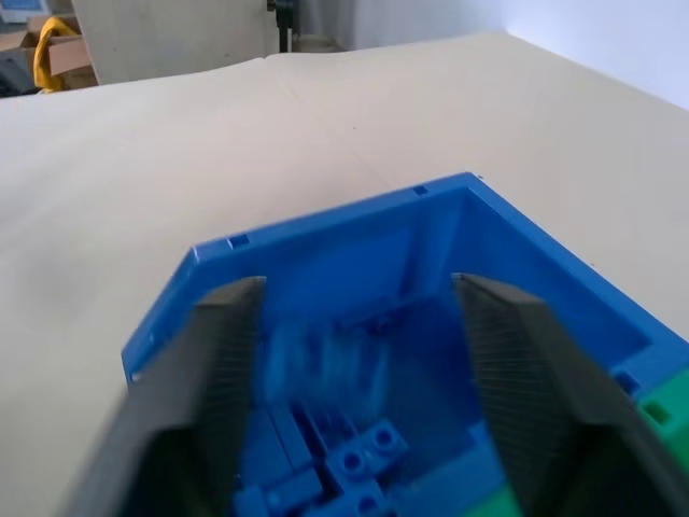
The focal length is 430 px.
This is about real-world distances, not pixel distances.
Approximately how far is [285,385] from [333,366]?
1.01 inches

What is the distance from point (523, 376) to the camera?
0.230ft

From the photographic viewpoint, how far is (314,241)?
184 millimetres

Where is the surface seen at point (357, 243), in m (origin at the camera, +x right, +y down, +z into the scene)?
(0.009, -0.006, 0.197)

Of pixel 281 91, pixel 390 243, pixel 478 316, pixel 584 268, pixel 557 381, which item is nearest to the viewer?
pixel 557 381

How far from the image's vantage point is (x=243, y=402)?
0.08 meters

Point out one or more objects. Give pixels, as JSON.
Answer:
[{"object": "cardboard box", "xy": [27, 67]}, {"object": "light-coloured panel", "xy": [172, 31]}]

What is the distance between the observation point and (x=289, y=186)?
0.36 meters

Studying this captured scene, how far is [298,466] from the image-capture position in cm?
16.5

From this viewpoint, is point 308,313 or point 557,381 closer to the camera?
point 557,381

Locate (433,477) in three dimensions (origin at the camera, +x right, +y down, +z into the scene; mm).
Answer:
(25, 59, 114)

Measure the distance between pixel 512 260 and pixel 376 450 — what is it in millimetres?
105

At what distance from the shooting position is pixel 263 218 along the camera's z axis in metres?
0.32

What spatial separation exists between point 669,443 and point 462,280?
93 millimetres

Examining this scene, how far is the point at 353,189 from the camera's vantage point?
36.1cm

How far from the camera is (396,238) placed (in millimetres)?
207

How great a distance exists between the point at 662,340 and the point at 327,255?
0.13 m
